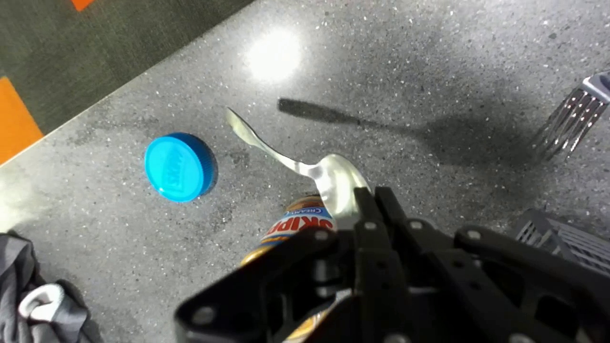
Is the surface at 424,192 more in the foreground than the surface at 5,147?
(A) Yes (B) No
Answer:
A
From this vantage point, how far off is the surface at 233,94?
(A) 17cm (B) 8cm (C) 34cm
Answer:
C
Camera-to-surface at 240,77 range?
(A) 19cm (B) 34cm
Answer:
B
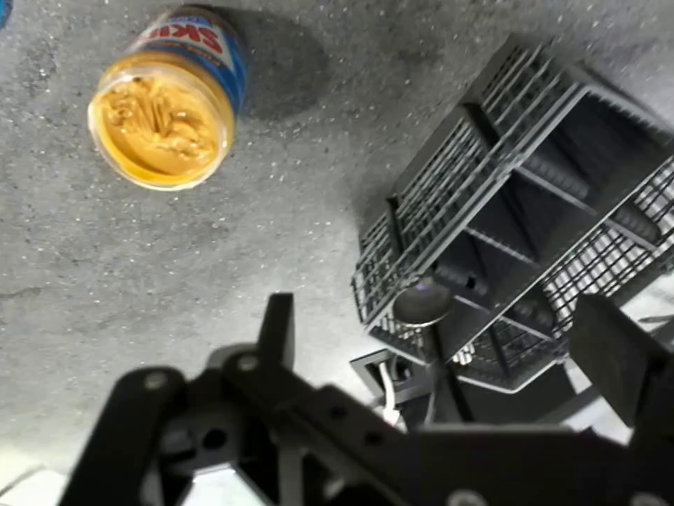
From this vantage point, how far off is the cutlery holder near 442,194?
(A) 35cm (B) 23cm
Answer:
A
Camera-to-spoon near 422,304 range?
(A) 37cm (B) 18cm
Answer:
A
